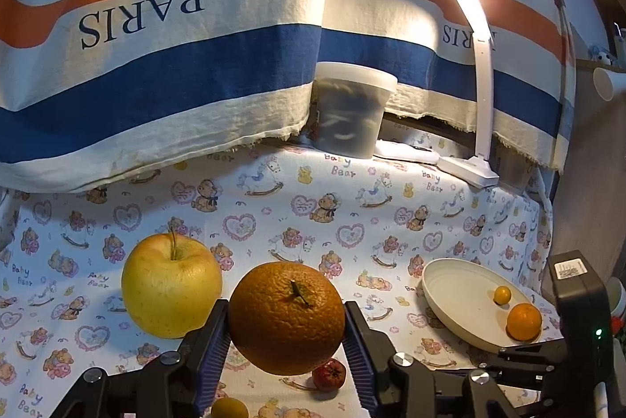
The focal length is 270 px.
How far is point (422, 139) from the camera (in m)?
0.393
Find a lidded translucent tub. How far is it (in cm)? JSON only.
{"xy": [351, 111], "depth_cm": 27.3}
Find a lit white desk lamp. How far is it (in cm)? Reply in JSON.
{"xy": [480, 73], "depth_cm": 25.6}
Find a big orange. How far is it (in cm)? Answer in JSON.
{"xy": [287, 318], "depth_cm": 9.0}
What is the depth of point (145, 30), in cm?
16.9
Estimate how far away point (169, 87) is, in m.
0.196
